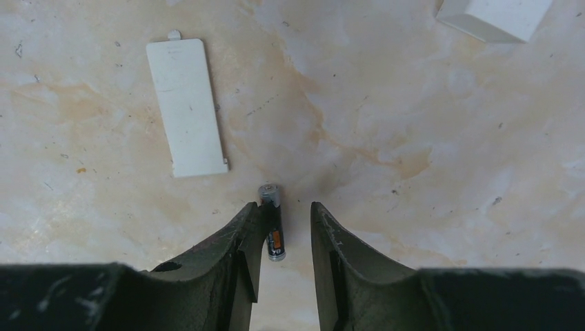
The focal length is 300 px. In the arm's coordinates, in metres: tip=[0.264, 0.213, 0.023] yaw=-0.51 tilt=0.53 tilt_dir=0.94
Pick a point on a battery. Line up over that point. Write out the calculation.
Battery: at (269, 192)
Spot straight below the gripper: (283, 200)
Gap right in the image: about -0.007 m
Gap up in the image: about 0.006 m
Image right, in the arm's axes = (cos(yaw), sin(yaw)) = (cos(-0.51), sin(-0.51)) = (0.873, -0.488)
Image up, in the arm's axes = (-sin(yaw), cos(yaw)) = (0.488, 0.873)
Move = gap right * image right + gap up * image up = -0.007 * (0.873, -0.488) + 0.006 * (0.488, 0.873) = (-0.003, 0.009) m
Goal = tip + move = (0.264, 0.213) + (-0.003, 0.009) = (0.261, 0.222) m
Distance to move = sqrt((-0.003)^2 + 0.009^2) = 0.009 m
Lined up before moving (within 0.02 m)? 0.009 < 0.02, so yes
